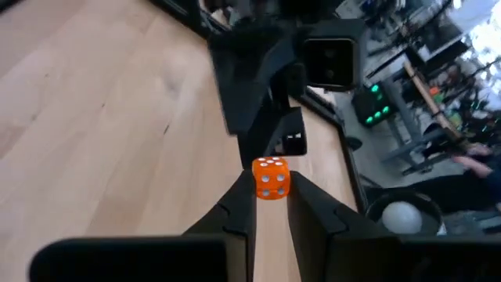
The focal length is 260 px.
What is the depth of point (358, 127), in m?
3.327
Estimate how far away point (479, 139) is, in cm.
293.1
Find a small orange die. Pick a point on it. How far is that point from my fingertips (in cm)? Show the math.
Where the fingertips would meet: pixel (274, 183), depth ≈ 10.9 cm
Small orange die: pixel (272, 179), depth ≈ 9.9 cm
Forward = object depth − fingertip depth = 9.9 − 10.9 = -1.0 cm
Right of the fingertips ≈ -0.1 cm
Down from the fingertips ≈ -0.3 cm
Straight-line distance = √(forward² + right² + down²) = √((-1.0)² + (-0.1)² + (-0.3)²) = 1.0 cm
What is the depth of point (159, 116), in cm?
38.2
